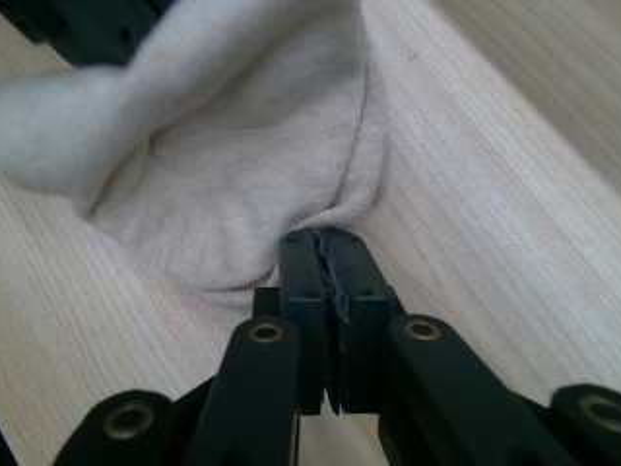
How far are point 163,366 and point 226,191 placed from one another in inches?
2.13

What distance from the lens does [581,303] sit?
11.6cm

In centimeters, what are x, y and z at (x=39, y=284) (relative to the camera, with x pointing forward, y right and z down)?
(11.8, -8.0, 1.5)

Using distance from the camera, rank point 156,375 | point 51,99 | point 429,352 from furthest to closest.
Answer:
1. point 156,375
2. point 51,99
3. point 429,352

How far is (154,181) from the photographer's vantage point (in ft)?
0.310

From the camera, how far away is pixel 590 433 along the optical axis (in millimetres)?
51

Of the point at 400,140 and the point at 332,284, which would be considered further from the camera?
the point at 400,140

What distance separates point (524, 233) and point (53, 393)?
13.8cm

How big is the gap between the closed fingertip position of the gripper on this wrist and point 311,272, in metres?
0.038

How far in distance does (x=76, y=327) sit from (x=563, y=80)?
0.516 feet

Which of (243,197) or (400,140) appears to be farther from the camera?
(400,140)

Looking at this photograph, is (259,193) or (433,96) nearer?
(259,193)

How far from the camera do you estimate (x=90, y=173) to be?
8.6 centimetres

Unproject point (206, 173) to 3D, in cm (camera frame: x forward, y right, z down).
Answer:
(9.5, -2.4, -1.4)

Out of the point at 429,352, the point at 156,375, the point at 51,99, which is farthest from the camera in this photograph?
the point at 156,375

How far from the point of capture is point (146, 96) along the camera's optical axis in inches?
3.21

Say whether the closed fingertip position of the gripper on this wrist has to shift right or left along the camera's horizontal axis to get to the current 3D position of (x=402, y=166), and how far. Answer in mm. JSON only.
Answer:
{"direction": "right", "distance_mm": 25}

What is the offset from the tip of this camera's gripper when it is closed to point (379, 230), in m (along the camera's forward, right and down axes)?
(0.007, 0.018, -0.007)

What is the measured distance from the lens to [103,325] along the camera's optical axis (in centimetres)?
11.6

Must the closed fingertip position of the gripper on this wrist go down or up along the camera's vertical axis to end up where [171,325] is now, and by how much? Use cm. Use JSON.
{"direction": "down", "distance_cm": 1.9}

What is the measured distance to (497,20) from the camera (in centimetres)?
13.0

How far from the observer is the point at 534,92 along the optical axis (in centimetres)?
12.6

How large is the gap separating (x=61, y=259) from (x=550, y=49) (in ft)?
0.514

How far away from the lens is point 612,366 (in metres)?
0.113

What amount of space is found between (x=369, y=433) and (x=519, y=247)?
64mm

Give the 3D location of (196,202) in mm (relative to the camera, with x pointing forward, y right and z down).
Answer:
(96, -26, -7)

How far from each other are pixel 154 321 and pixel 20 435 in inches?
1.91
